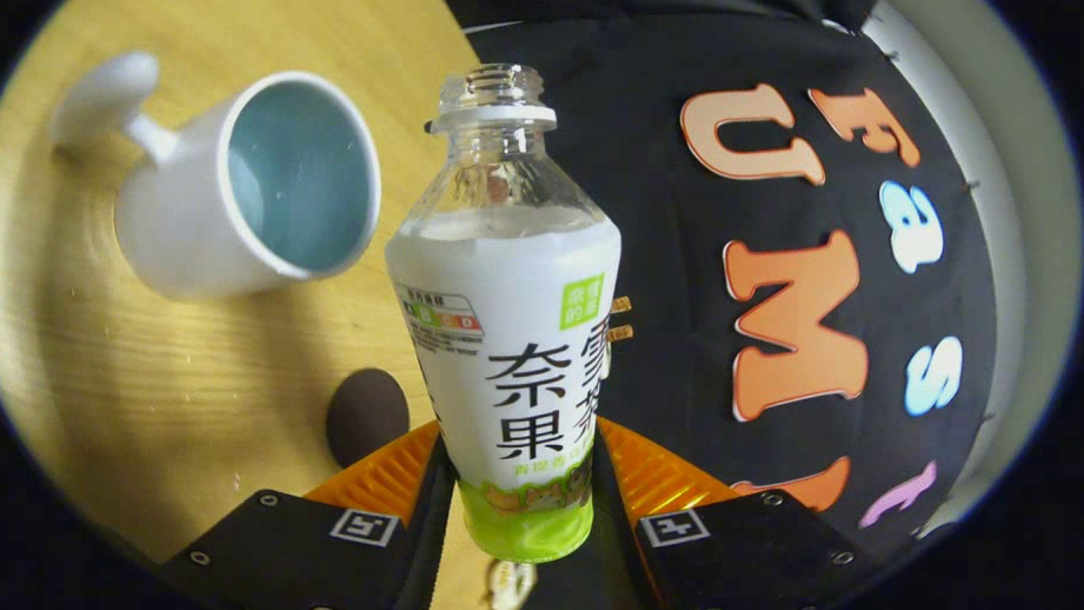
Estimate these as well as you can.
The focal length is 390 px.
**Question:** For the bottle, is its width over 0.03m? Reply YES or NO.
**Answer:** YES.

